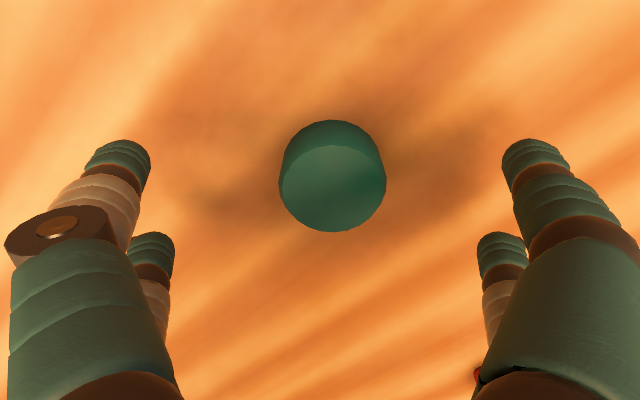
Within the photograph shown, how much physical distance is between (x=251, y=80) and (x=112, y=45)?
0.052 meters

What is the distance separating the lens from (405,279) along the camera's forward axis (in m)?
0.195

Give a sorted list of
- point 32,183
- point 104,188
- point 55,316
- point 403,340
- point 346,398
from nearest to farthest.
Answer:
point 55,316, point 104,188, point 32,183, point 403,340, point 346,398

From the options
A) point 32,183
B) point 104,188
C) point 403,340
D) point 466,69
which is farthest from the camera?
point 403,340

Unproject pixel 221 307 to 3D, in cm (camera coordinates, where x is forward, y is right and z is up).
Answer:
(20.8, -5.8, -6.3)

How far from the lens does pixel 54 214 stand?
7.5 centimetres

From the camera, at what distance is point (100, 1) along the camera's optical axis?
0.125 meters

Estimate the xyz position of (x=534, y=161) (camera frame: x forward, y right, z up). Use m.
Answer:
(0.101, 0.061, 0.011)

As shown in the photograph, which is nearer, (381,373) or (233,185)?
(233,185)

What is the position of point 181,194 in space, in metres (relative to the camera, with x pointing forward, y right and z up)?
(0.167, -0.065, 0.003)

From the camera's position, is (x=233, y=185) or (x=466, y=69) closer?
(x=466, y=69)

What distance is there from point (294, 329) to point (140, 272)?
0.125 meters

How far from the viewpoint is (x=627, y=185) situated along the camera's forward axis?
0.163m

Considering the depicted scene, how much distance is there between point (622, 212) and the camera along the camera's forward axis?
6.75 inches

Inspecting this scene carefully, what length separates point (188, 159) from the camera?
157 millimetres

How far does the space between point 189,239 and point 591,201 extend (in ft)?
0.539

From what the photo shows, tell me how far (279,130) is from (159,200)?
0.069 meters

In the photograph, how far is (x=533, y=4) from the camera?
0.409ft

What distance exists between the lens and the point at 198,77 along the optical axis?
138mm

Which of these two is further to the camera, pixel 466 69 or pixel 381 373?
pixel 381 373

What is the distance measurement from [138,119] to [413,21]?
115 mm

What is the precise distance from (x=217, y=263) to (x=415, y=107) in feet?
0.415

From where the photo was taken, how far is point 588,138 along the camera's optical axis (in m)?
0.151
